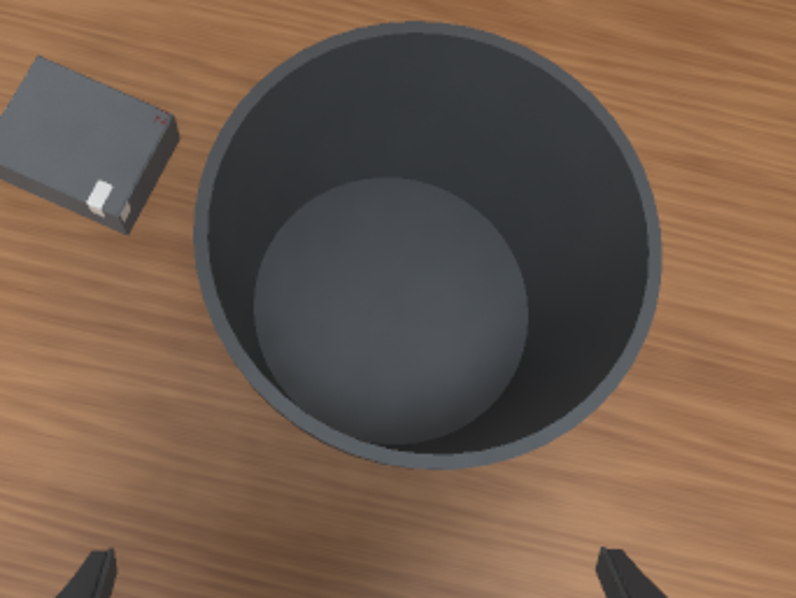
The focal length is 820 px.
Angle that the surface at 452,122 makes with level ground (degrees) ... 82
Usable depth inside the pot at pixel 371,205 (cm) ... 7.3
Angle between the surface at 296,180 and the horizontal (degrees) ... 81
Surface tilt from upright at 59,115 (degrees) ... 90
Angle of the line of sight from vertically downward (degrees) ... 18
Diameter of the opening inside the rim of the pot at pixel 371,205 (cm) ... 11.4
